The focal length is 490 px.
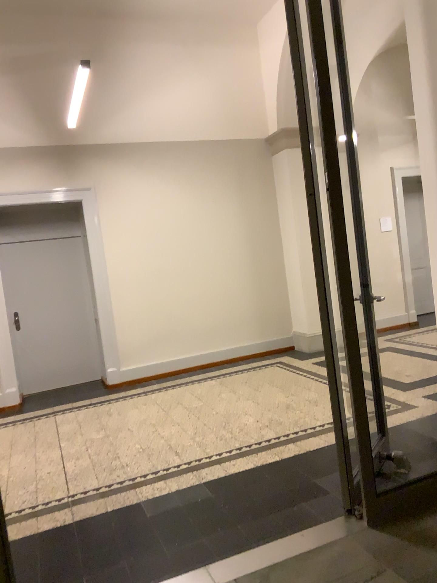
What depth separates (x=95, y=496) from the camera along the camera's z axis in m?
3.14

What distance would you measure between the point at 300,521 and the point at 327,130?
6.60 feet

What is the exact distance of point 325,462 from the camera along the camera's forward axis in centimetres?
322

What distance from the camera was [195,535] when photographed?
2.54 metres

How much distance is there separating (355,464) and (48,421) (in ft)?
11.4

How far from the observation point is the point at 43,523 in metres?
2.86

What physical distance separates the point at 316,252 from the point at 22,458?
3.01 metres

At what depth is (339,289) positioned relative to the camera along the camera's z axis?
2469 millimetres

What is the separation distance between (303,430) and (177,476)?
1086 millimetres

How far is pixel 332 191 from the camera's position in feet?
7.79

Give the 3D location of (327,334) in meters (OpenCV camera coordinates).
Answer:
(0.58, 0.26, 2.54)

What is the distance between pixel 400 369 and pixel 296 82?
3.48m

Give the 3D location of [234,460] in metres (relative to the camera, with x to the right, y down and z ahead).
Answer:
(0.12, 1.25, 3.46)

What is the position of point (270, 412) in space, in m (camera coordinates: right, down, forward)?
(0.48, 1.14, 4.34)

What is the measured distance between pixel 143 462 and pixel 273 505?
1.23m

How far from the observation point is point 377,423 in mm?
2475

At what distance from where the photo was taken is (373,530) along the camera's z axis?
238 cm

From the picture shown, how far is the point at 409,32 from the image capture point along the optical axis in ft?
9.91
